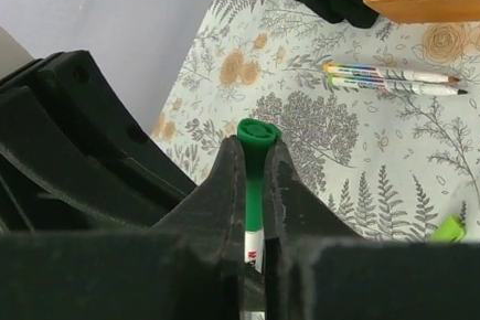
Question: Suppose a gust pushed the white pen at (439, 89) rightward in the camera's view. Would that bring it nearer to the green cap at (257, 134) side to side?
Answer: no

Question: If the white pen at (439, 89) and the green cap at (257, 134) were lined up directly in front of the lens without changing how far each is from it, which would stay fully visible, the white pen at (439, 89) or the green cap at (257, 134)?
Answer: the green cap

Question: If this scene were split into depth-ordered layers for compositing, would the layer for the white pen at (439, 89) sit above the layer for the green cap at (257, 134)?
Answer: no

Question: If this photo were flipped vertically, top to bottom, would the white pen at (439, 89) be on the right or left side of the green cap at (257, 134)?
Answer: right

